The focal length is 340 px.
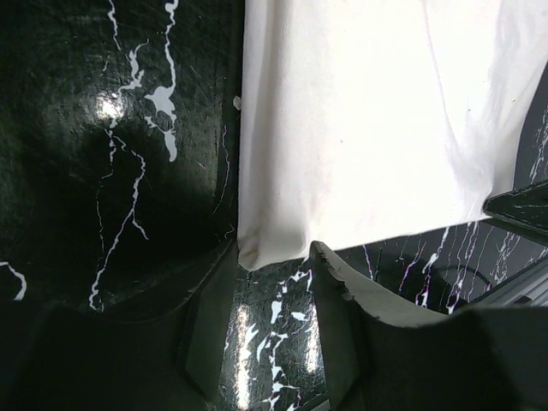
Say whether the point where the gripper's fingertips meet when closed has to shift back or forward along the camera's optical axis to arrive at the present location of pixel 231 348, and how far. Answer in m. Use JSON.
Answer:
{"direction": "forward", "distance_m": 0.023}

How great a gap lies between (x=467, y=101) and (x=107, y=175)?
216 mm

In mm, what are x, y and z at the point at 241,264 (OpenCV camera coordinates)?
(-15, 25, 153)

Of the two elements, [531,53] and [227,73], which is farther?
[531,53]

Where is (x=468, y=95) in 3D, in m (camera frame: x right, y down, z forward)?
(0.125, -0.073, 0.213)

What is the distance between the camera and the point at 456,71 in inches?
7.74

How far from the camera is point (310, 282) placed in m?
0.194

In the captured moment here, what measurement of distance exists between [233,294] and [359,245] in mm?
78

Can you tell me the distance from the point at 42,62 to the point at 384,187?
16.1 cm

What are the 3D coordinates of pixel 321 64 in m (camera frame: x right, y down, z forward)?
(0.019, -0.060, 0.138)

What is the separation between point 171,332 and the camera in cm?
6.9

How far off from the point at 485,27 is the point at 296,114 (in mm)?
151

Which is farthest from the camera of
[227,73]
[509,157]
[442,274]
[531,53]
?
[442,274]

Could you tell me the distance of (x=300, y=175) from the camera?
0.485ft

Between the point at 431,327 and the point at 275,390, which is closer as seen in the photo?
the point at 431,327

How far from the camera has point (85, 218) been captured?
11.4cm

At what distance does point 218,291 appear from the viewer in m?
0.121

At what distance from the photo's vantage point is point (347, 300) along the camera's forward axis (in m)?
0.083

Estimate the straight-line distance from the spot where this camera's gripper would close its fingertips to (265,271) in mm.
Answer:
24

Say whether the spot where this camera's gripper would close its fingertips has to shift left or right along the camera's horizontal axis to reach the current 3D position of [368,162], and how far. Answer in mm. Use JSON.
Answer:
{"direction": "right", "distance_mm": 51}

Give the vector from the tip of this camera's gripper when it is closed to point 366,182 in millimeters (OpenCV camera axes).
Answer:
(50, -33, 27)

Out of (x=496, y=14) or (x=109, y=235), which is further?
(x=496, y=14)

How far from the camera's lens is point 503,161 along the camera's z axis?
26.7 cm

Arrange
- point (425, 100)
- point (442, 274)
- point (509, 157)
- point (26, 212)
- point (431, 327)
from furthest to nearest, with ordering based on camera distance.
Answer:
1. point (442, 274)
2. point (509, 157)
3. point (425, 100)
4. point (26, 212)
5. point (431, 327)

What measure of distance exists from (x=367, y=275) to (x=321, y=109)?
128 millimetres

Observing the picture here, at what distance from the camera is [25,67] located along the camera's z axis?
9.4cm

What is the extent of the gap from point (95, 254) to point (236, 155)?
0.066 meters
